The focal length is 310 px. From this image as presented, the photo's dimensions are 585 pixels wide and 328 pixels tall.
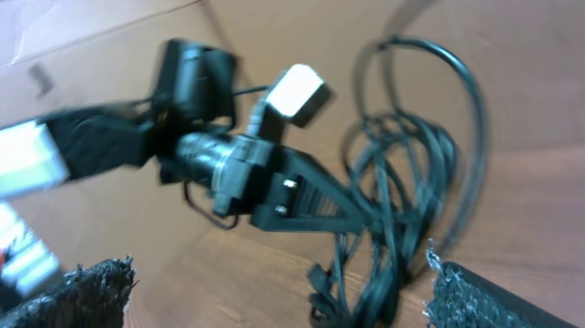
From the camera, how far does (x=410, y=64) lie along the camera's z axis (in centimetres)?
66.1

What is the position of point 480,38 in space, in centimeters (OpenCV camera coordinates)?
(32.9, -22.0, 55.0)

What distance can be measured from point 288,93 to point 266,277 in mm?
516

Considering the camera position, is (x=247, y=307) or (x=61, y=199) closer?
(x=247, y=307)

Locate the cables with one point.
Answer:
[403,183]

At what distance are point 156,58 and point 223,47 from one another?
0.749 feet

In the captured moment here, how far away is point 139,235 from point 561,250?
95.5cm

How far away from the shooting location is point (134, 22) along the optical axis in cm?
92.3

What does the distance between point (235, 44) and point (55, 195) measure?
0.681 meters

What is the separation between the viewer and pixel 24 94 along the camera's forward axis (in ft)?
2.485

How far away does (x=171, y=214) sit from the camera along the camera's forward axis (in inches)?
38.56

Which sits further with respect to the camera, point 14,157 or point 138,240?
point 138,240

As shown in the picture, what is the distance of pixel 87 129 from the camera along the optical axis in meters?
0.248

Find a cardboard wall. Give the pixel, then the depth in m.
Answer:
[108, 33], 0.880 m

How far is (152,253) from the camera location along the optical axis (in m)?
0.935

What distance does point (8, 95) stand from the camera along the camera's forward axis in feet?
2.426

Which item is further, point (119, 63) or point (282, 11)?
point (119, 63)

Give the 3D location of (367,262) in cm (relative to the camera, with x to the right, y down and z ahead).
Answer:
(13.2, 17.3, 55.4)

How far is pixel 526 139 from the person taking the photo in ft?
1.942
